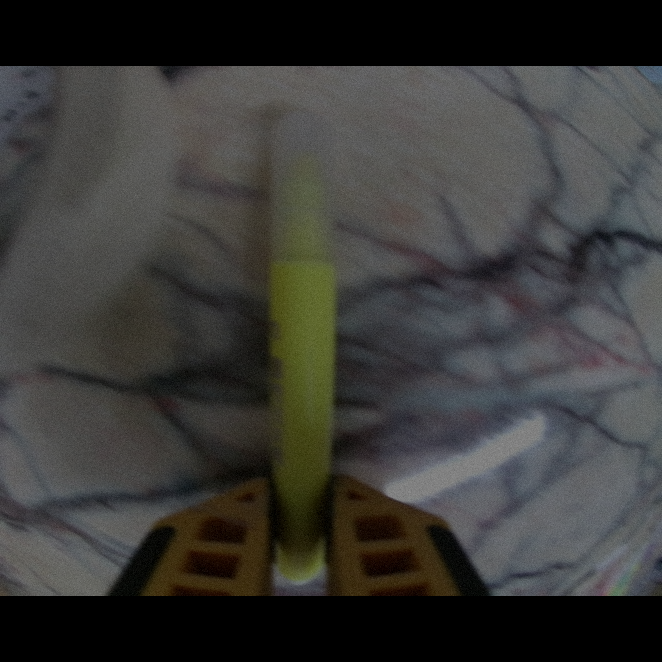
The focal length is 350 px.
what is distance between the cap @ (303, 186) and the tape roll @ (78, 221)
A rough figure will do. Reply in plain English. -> My estimate is 48mm.
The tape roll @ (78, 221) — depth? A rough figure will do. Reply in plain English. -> 50mm or so.
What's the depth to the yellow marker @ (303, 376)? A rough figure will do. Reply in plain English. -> It's 75mm away.
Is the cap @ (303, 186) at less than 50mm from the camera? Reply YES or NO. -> NO
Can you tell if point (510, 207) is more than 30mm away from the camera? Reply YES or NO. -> YES
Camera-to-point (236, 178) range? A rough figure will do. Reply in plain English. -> 84mm from the camera.
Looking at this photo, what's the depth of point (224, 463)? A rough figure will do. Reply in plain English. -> The camera is 93mm from point (224, 463).
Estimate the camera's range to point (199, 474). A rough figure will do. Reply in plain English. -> Somewhere near 94mm.
